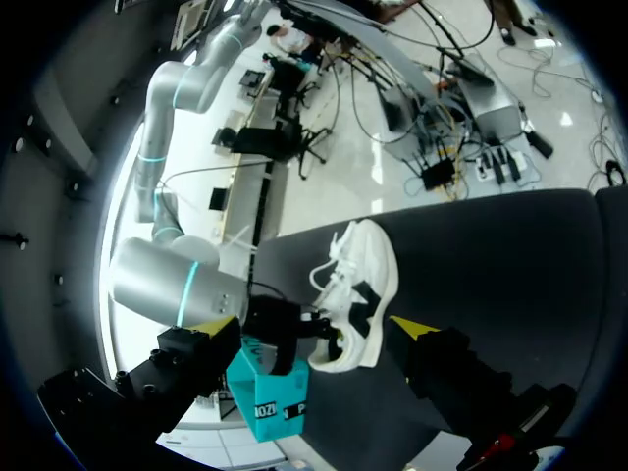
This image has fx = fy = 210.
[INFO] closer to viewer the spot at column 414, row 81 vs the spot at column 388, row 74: The spot at column 414, row 81
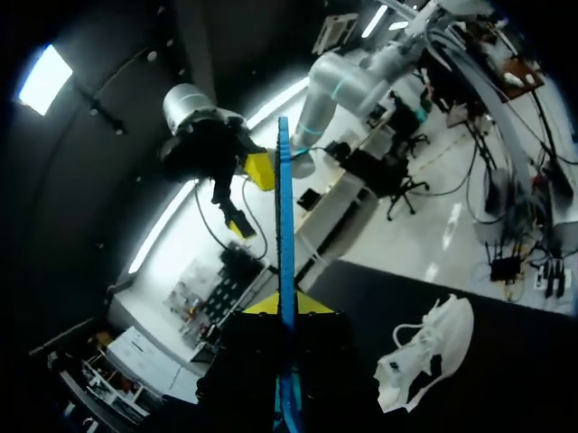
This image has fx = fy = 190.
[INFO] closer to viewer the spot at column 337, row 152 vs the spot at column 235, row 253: The spot at column 337, row 152
